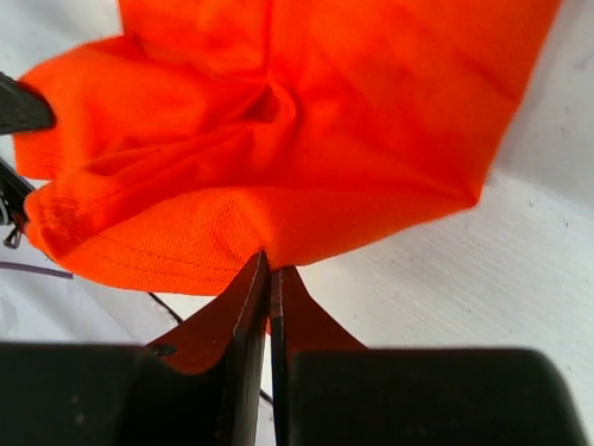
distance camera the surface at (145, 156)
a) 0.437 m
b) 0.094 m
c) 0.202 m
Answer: c)
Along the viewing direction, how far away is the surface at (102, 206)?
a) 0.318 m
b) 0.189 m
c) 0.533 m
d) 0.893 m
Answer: b)
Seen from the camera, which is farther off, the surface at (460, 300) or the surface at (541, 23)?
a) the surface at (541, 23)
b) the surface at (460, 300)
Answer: b)
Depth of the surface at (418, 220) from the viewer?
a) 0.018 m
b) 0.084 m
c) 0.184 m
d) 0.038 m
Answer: c)
